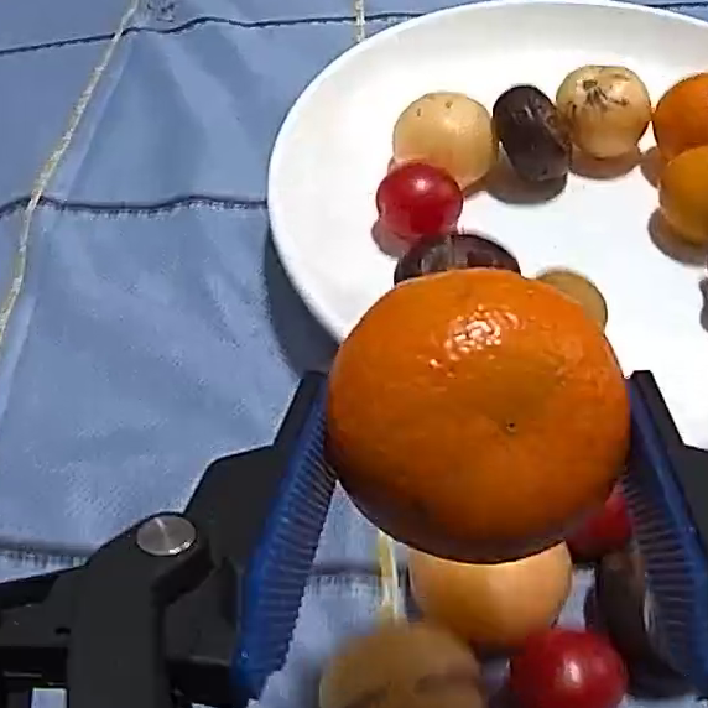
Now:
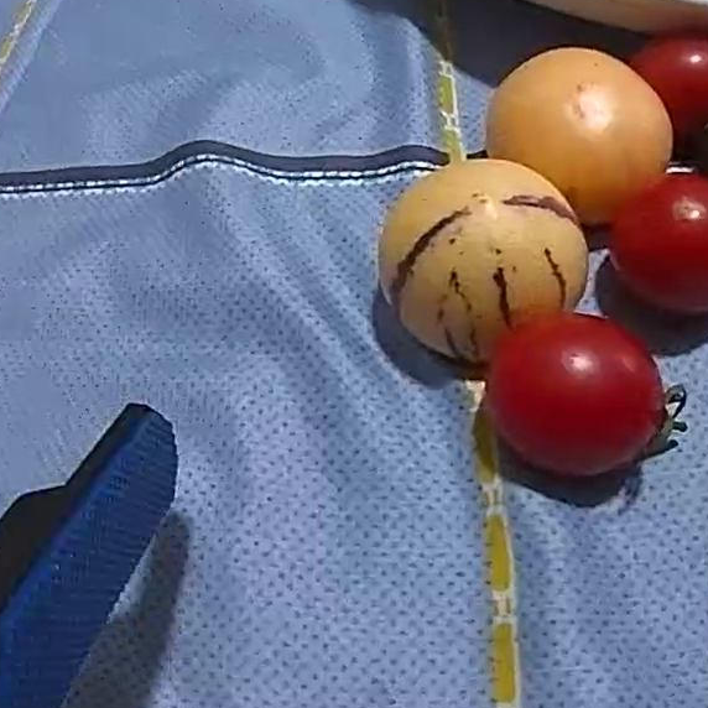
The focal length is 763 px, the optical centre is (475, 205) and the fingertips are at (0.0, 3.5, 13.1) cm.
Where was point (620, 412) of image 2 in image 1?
out of view
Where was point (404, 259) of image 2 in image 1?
out of view
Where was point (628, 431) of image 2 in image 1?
out of view
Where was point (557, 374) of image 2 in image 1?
out of view
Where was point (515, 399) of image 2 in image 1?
out of view
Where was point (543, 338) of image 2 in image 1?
out of view
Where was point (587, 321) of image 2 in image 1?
out of view
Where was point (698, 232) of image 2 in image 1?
[577, 687]
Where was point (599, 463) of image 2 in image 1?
out of view
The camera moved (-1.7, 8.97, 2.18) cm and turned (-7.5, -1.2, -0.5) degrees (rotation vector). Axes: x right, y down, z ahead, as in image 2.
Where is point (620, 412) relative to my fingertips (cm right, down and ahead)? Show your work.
Match in image 1: out of view, so can't triangulate
Depth: about 12.4 cm
Right of the camera = (x - centre x) * depth / focal length = (620 - 475) * 12.4 / 763 = 2.4 cm
Down from the camera = (y - centre y) * depth / focal length = (412 - 205) * 12.4 / 763 = 3.4 cm
Offset = (right, down, depth) - fingertips = (2.4, 3.4, 12.4) - (0.0, 3.5, 13.1) = (2.4, -0.1, -0.7) cm
Is that point where the fingertips would close? maybe
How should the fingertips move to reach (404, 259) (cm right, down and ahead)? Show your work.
Match in image 1: out of view, so can't triangulate
Depth: about 14.3 cm
Right of the camera = (x - centre x) * depth / focal length = (404 - 475) * 14.3 / 763 = -1.3 cm
Down from the camera = (y - centre y) * depth / focal length = (259 - 205) * 14.3 / 763 = 1.0 cm
Offset = (right, down, depth) - fingertips = (-1.3, 1.0, 14.3) - (0.0, 3.5, 13.1) = (-1.3, -2.5, 1.2) cm
Is that point where the fingertips would close? no
